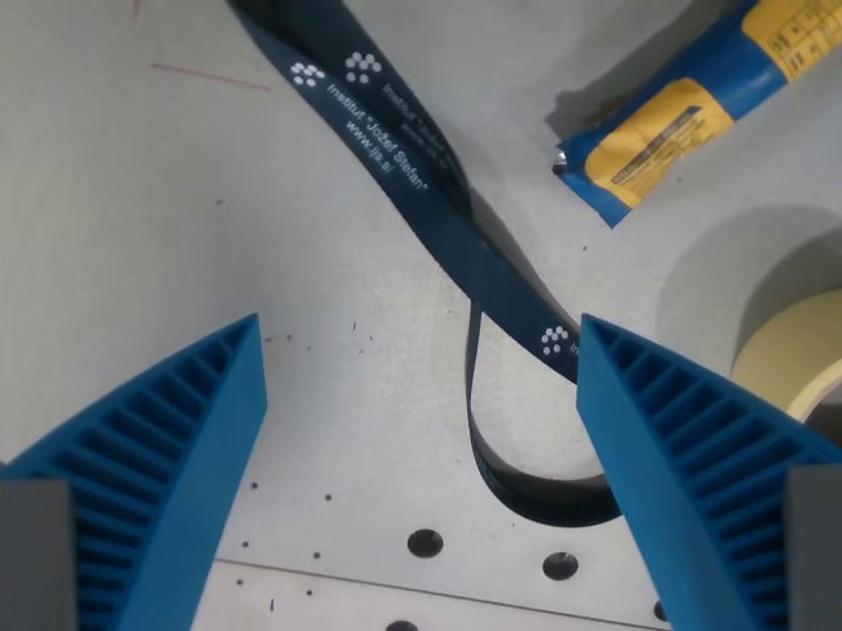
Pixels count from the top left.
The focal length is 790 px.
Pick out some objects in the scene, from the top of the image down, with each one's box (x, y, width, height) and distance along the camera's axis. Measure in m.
blue and yellow packet: [559, 0, 283, 227], 0.270 m
dark blue lanyard: [232, 0, 386, 526], 0.293 m
masking tape roll: [731, 291, 111, 131], 0.323 m

